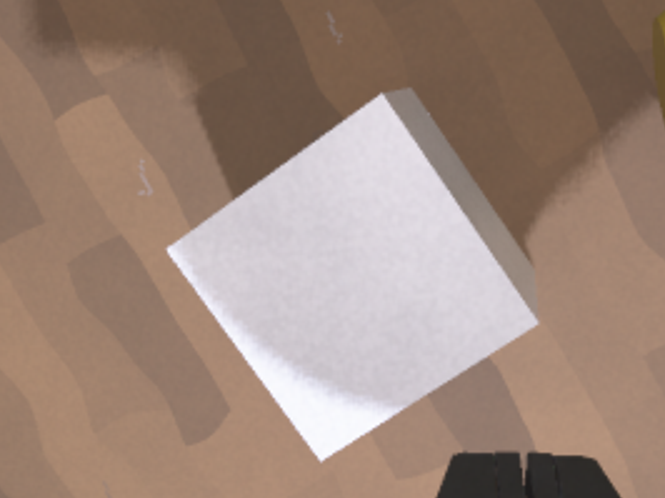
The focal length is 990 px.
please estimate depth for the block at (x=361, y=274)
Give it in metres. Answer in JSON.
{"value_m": 0.106}
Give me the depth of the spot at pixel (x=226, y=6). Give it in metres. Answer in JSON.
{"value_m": 0.133}
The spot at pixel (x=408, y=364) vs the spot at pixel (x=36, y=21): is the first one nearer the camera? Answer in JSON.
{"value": true}
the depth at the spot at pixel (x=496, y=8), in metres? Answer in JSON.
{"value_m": 0.127}
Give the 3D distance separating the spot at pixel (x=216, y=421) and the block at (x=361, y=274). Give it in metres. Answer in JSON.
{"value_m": 0.048}
